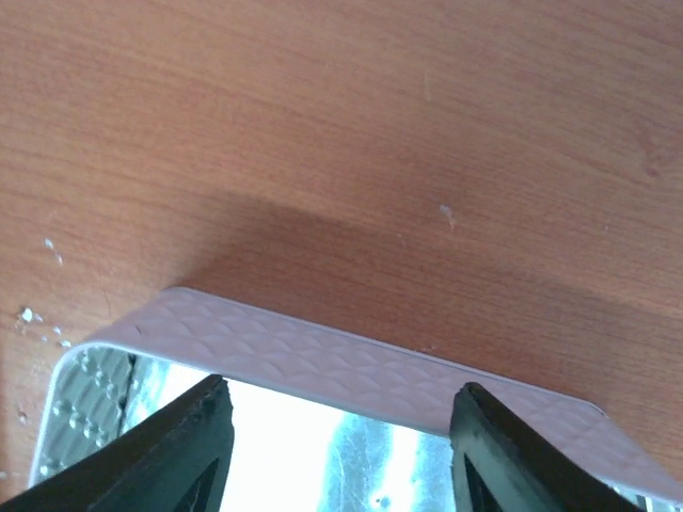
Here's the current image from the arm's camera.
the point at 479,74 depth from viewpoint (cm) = 13.2
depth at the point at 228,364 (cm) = 10.3
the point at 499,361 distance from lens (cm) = 14.7
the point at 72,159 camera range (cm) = 13.8
